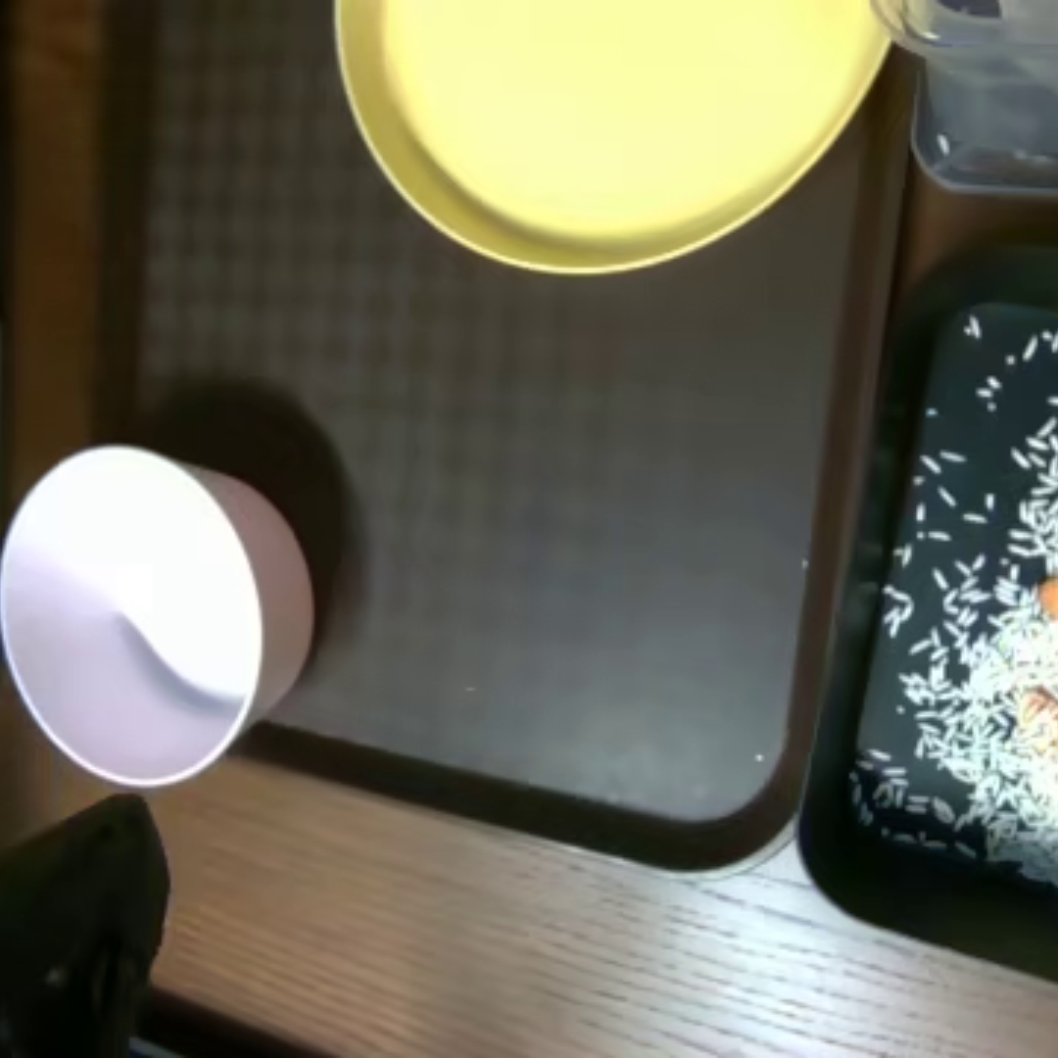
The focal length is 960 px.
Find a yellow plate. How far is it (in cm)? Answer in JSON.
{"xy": [586, 127], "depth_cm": 30.9}
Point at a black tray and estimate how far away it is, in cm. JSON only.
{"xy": [542, 445], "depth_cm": 32.4}
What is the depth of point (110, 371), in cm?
38.4
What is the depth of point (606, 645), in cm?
32.1
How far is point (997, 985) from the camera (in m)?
0.283
